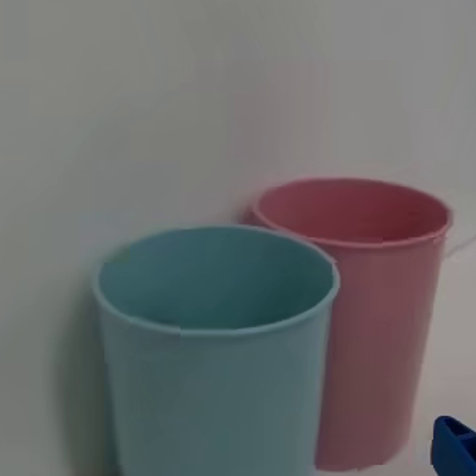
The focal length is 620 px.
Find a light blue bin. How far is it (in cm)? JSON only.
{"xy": [220, 419], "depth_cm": 38.2}
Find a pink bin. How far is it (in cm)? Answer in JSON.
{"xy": [370, 310], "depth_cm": 48.0}
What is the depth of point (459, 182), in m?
0.88
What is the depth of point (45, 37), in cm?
38.7
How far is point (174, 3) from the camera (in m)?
0.45
